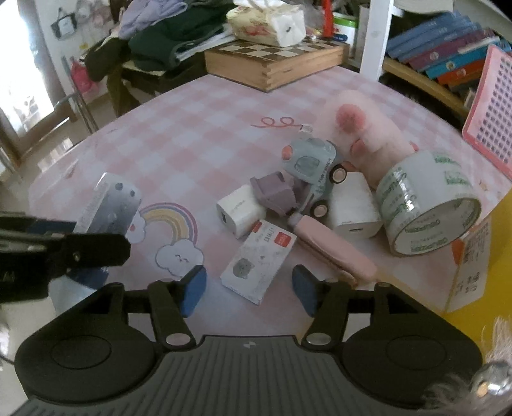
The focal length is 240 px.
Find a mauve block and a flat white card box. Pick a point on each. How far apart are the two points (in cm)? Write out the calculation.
Mauve block: pixel (277, 194), depth ≈ 17.0 cm
Flat white card box: pixel (258, 258), depth ≈ 16.2 cm
Difference across the image ≈ 4.6 cm
Depth difference = 17.0 - 16.2 = 0.8 cm
Straight-line distance = √(difference across the image² + depth difference²) = √(4.6² + 0.8²) = 4.7 cm
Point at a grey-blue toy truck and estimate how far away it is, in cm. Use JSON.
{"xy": [312, 173], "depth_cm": 15.8}
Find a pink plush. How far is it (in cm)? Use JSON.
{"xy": [368, 137], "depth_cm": 16.6}
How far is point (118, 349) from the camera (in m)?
0.05
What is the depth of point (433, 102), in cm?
35.5
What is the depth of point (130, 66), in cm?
44.4
